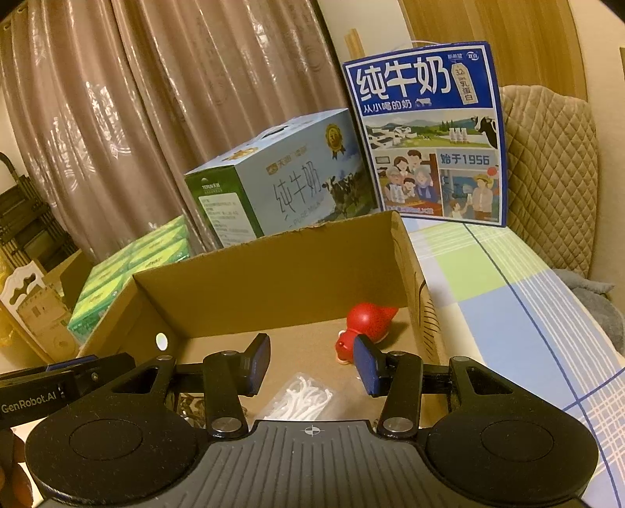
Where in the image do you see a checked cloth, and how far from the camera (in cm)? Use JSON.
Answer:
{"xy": [508, 313], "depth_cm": 27.1}

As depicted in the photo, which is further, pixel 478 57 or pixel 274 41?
pixel 274 41

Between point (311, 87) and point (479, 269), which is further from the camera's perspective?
point (311, 87)

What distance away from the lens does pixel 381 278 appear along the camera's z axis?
30.3 centimetres

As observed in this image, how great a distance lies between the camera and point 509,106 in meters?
0.384

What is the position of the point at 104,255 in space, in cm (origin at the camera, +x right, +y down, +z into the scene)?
(-126.4, -9.0, 145.6)

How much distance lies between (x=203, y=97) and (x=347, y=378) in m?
1.328

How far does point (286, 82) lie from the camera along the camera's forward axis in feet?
3.440

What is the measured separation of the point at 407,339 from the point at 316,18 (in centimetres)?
126.0

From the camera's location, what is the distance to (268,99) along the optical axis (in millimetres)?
1093

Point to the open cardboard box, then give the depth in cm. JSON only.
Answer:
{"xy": [274, 281], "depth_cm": 31.8}

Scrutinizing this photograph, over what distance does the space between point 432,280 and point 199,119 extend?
122.8cm

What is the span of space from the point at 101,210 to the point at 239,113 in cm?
94.1

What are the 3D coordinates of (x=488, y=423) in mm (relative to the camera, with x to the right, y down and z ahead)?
(40, 35, 51)

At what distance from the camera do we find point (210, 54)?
967 millimetres

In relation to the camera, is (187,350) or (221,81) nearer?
(187,350)

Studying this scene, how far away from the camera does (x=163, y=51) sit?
900 mm

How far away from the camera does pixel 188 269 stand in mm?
316

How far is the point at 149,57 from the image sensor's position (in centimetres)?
90.3
